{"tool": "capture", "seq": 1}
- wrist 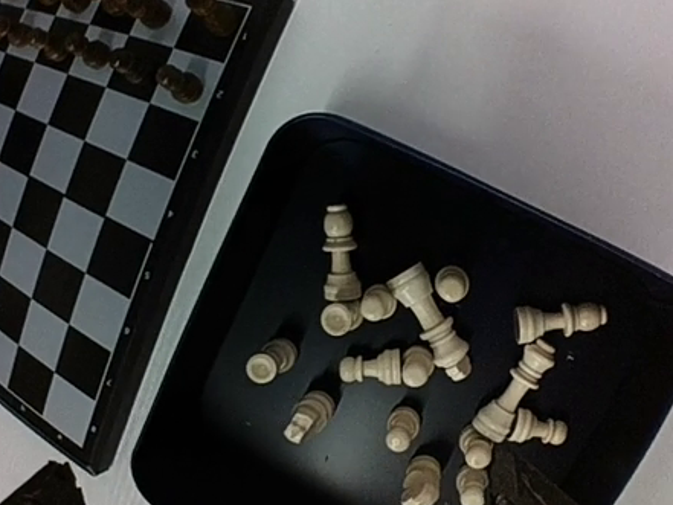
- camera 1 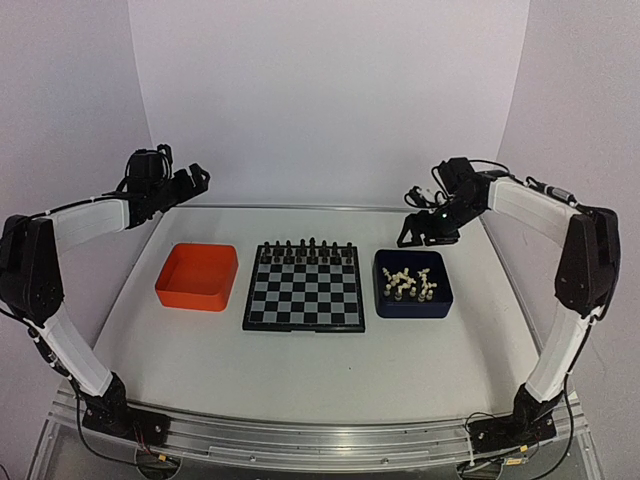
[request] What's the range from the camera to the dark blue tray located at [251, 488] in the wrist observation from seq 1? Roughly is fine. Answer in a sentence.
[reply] It's roughly 0.24 m from the lens.
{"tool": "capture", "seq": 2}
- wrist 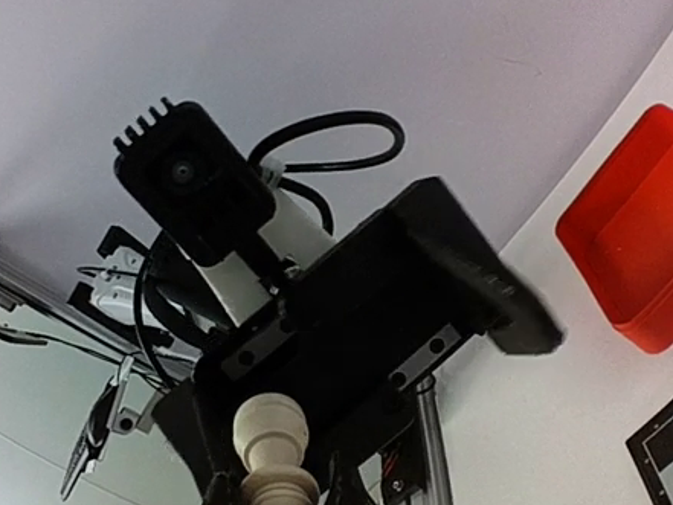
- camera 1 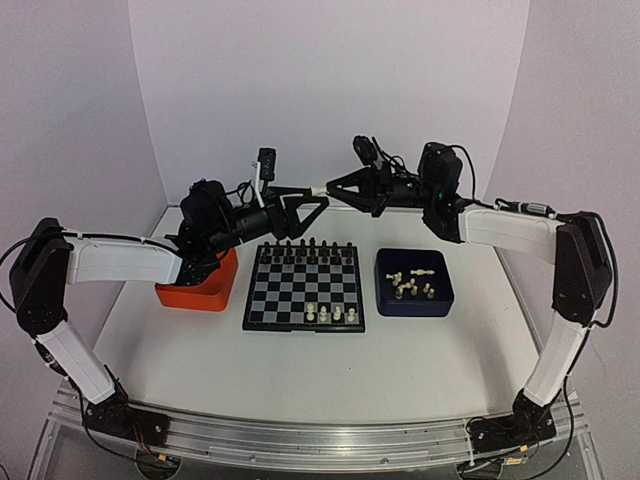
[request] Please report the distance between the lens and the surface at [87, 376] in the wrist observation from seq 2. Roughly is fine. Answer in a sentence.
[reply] The camera is 1.31 m from the surface at [87, 376] in the wrist observation from seq 2.
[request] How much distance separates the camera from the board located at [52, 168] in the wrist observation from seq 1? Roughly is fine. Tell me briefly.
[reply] Estimated at 0.26 m.
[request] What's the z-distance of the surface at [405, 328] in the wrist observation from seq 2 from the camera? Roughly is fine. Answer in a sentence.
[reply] The camera is 0.19 m from the surface at [405, 328] in the wrist observation from seq 2.
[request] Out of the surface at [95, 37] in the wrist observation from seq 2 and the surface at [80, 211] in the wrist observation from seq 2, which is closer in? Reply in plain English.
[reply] Looks like the surface at [95, 37] in the wrist observation from seq 2.
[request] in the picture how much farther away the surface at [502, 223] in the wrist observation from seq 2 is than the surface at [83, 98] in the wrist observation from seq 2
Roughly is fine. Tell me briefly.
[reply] Close to 0.09 m.
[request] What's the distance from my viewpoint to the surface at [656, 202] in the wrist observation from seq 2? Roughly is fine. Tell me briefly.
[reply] Looks like 0.48 m.
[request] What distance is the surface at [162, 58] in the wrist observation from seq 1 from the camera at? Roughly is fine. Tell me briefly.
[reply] About 0.25 m from the camera.
